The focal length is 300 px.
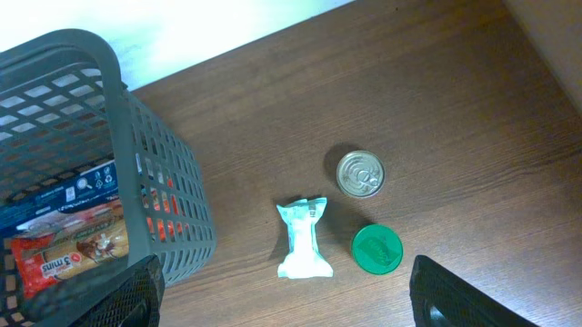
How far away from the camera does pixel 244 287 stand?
481 millimetres

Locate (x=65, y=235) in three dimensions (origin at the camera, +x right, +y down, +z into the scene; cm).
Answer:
(-36.9, 12.1, 48.3)

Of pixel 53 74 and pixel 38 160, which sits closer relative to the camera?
pixel 53 74

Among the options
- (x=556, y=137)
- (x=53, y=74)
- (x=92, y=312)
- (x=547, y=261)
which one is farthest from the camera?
(x=556, y=137)

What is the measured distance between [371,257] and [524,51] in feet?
1.478

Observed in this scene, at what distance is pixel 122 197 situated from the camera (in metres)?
0.248

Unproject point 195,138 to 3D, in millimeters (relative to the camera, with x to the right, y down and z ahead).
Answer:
(-175, -46, 559)

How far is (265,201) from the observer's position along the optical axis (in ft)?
1.673

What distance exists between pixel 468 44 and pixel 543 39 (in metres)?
0.108

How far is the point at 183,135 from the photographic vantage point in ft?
1.855

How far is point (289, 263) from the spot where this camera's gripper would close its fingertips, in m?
0.369

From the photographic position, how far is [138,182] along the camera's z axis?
10.06 inches

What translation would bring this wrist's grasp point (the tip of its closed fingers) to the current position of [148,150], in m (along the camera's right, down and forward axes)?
(-0.154, -0.049, 0.230)

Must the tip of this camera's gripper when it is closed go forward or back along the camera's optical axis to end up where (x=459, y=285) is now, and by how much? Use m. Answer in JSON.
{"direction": "back", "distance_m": 0.022}

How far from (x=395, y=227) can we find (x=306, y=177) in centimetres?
16.3

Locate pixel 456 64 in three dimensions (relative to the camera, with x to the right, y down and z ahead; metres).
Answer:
(0.296, -0.173, 0.517)

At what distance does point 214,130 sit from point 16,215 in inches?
13.21

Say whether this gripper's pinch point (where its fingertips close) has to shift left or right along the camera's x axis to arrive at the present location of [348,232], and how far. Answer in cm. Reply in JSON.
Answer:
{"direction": "right", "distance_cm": 9.8}

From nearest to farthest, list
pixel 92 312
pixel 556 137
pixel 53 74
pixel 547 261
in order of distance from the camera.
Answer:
pixel 92 312, pixel 53 74, pixel 547 261, pixel 556 137

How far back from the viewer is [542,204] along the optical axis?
444 mm

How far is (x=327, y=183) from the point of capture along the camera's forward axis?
0.501 metres

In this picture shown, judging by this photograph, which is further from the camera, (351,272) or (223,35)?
(223,35)

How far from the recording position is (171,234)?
0.322 meters

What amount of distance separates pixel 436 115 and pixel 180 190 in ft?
1.401

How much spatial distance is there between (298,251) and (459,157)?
301mm

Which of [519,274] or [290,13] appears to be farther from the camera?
[290,13]

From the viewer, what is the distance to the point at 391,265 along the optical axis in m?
0.380
